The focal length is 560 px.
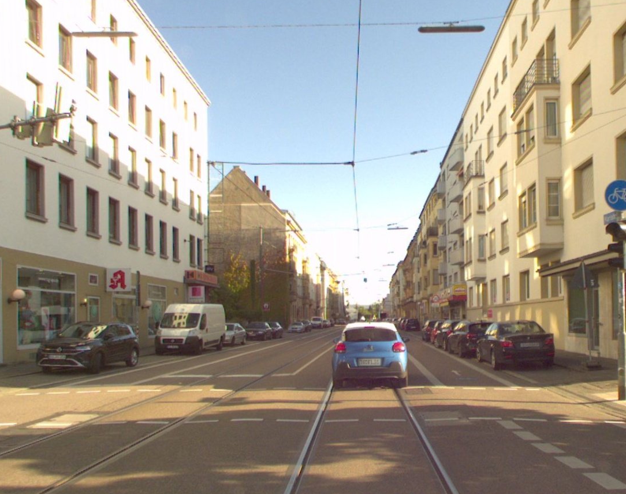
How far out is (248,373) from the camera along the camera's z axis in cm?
1649

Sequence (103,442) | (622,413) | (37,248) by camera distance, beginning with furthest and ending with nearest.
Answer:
1. (37,248)
2. (622,413)
3. (103,442)

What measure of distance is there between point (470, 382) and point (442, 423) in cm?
557

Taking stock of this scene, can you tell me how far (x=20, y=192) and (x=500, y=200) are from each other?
79.4 feet

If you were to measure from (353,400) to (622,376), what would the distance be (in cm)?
673

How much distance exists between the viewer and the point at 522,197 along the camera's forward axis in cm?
2495

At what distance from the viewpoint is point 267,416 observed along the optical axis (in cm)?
877

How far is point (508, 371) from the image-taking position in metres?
15.4

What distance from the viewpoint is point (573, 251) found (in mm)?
20449

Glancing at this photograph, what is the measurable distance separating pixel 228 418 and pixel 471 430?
3.86 metres

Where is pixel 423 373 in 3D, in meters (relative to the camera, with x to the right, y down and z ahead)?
(3.14, 3.53, 15.14)

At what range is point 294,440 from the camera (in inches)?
279

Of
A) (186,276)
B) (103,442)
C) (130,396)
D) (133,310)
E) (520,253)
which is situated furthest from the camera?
(186,276)

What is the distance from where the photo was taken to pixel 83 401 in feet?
37.5

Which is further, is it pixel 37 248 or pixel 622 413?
pixel 37 248

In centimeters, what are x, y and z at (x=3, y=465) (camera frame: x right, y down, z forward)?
(-338, 241, 639)

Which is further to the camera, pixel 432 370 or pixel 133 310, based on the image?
pixel 133 310

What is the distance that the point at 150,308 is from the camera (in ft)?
105

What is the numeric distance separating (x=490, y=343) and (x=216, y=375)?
8.40m

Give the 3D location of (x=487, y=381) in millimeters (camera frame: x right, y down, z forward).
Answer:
(4368, 3288, 13195)

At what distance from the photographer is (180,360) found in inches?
913

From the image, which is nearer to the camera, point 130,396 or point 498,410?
point 498,410

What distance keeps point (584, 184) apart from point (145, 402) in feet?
56.1
